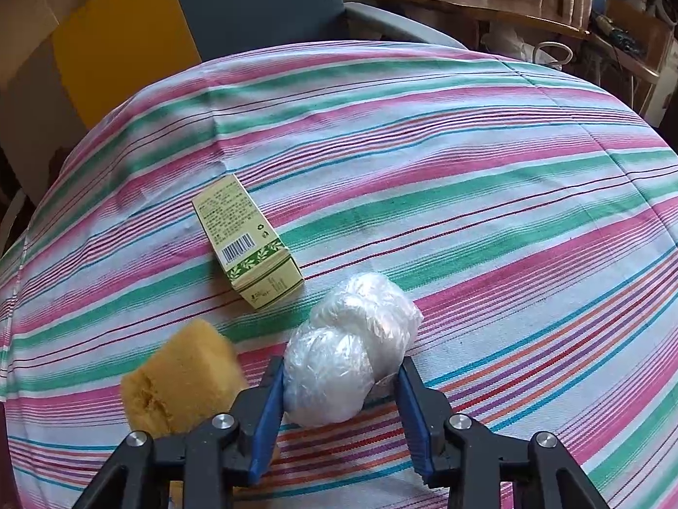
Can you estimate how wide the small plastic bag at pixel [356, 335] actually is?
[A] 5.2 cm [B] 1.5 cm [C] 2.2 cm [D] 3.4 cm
[D]
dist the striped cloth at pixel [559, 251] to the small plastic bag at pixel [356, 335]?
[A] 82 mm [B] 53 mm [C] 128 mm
[C]
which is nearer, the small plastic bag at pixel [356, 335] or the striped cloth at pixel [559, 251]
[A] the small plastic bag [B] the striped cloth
[A]
